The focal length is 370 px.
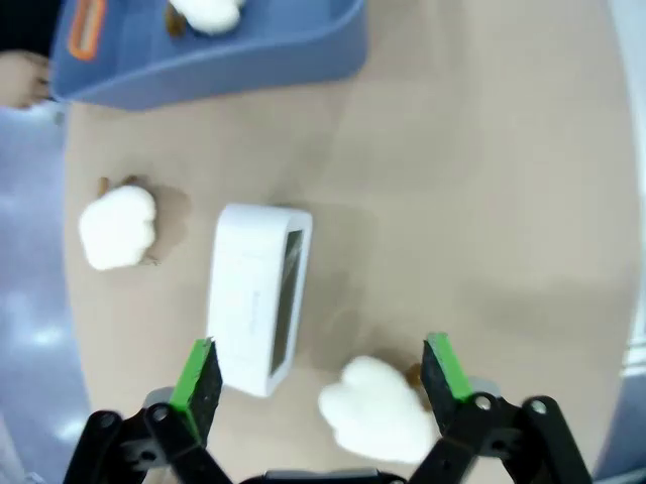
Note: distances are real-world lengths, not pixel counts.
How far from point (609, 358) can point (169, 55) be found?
1.613ft

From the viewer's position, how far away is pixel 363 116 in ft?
0.890

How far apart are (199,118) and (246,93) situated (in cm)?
5.0

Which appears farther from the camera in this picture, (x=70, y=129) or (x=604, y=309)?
(x=70, y=129)

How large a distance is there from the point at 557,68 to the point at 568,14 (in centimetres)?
6.4

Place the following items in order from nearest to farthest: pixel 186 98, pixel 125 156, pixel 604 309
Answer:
pixel 604 309, pixel 186 98, pixel 125 156

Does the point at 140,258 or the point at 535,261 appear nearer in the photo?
the point at 535,261

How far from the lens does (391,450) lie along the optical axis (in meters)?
0.246

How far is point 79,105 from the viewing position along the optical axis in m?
0.337

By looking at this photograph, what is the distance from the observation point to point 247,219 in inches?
8.92

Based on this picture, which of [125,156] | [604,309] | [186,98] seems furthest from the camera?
[125,156]

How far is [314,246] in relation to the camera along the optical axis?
28.8 centimetres

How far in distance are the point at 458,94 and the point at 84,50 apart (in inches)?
13.40

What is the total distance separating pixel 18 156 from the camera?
3.751 ft

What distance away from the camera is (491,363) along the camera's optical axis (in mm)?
264

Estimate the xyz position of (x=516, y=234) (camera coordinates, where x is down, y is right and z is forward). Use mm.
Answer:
(-10, 147, 252)

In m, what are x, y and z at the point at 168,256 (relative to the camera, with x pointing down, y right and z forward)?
(0.009, -0.143, 0.320)

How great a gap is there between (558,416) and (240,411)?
301mm

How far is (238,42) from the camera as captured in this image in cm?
28.5

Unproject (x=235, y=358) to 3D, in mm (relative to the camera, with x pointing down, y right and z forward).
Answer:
(75, -58, 234)

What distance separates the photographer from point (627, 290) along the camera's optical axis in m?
0.230

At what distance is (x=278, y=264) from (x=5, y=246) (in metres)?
1.679

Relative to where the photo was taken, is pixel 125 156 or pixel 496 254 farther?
pixel 125 156
